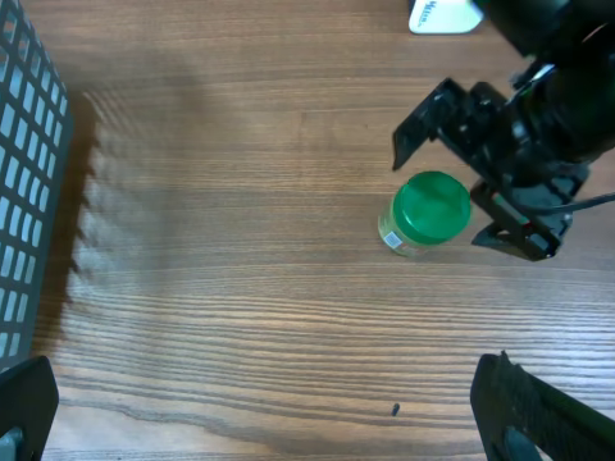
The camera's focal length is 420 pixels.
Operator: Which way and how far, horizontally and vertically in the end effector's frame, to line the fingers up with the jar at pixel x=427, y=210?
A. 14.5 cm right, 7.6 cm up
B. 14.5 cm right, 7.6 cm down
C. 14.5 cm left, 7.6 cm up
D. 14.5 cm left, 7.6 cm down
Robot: B
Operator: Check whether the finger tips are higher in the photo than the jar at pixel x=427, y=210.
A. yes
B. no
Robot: B
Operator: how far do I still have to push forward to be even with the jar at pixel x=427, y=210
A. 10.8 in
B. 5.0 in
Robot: A
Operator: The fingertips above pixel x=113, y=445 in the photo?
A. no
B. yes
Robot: B
